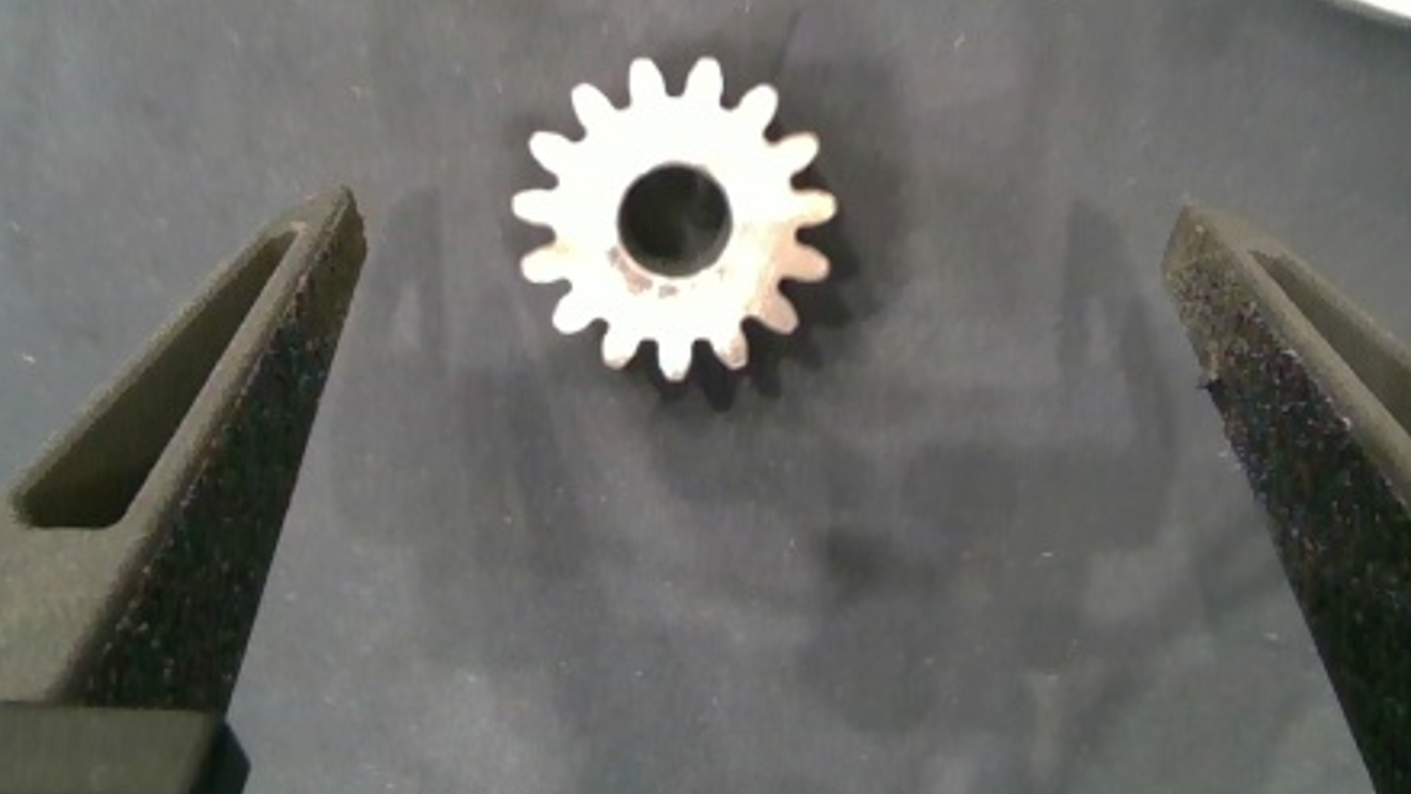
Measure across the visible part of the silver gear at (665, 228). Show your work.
Actual size ≈ 4.0 cm
Endpoints: (577, 331), (775, 103)
Apparent size = sqrt((775 - 577)^2 + (331 - 103)^2) = 302 px
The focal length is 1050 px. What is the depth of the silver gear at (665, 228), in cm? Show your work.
Depth = focal length * actual size / apparent size = 1050 * 4.0 / 302 = 13.9 cm
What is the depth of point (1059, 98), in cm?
16.0
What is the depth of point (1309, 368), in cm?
9.5
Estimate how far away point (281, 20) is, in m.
0.156
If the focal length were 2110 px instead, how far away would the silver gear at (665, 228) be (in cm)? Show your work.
Depth = focal length * actual size / apparent size = 2110 * 4.0 / 302 = 27.9 cm
